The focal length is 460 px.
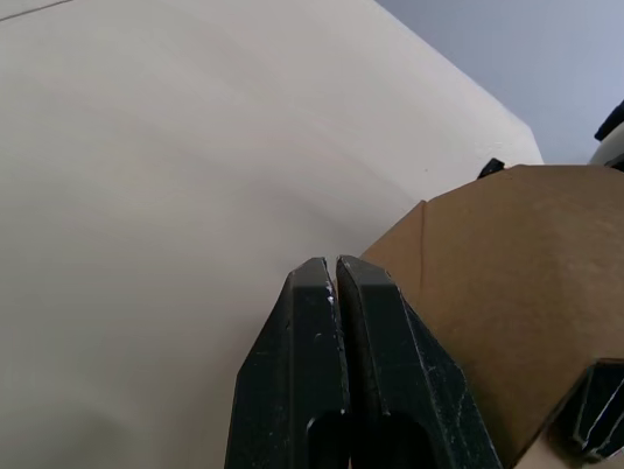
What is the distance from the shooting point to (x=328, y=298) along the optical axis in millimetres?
73

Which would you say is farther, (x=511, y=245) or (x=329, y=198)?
(x=329, y=198)

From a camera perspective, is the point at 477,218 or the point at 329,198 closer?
the point at 477,218

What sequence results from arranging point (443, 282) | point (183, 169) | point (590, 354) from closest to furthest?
1. point (590, 354)
2. point (443, 282)
3. point (183, 169)

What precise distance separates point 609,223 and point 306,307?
67 millimetres

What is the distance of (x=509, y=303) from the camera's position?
3.51 inches

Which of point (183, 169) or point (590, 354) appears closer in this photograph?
point (590, 354)

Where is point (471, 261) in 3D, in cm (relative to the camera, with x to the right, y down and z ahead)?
(3.4, 0.6, 10.1)

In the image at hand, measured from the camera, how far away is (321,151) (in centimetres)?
24.3

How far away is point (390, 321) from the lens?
68mm

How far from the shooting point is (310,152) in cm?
23.5

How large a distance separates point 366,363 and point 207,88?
0.606 feet

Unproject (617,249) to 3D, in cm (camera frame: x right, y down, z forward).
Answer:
(6.0, 0.3, 9.2)

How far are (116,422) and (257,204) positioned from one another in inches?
4.02

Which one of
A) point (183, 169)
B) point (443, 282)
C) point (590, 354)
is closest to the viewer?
point (590, 354)

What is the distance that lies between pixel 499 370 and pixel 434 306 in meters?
0.02

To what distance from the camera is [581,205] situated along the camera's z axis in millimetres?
98

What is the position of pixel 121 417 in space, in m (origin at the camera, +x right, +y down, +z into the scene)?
(-0.043, 0.042, 0.102)

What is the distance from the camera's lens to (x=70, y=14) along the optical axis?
190mm

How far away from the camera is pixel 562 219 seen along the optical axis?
3.81 inches

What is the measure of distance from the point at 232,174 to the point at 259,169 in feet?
0.05

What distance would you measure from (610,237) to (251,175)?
0.13m

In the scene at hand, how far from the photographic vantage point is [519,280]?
9.2 cm
